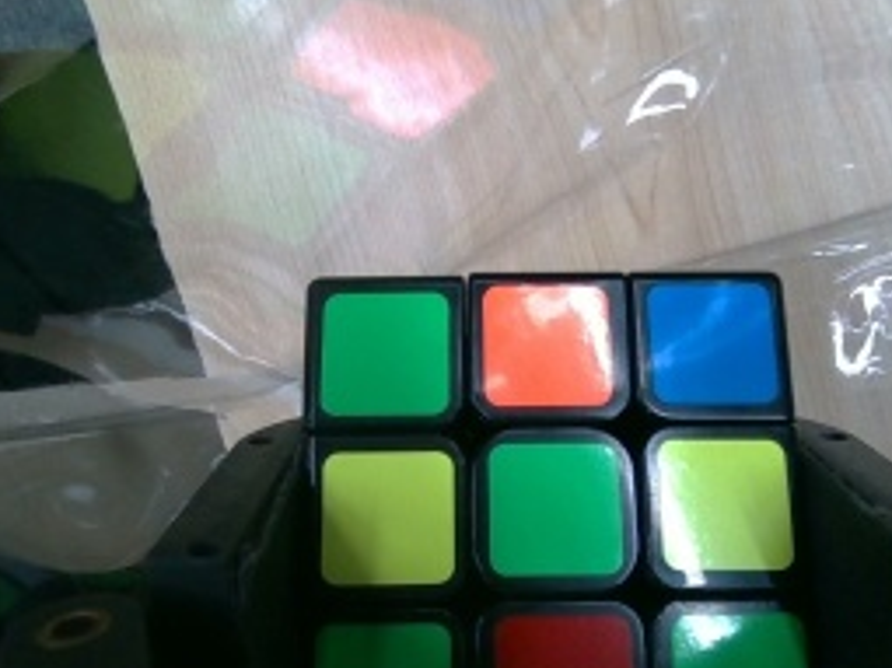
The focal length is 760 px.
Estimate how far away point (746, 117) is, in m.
0.19
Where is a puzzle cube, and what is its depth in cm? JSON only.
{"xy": [550, 526], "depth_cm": 8.7}
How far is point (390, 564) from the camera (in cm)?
8.6
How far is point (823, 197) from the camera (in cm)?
18.6
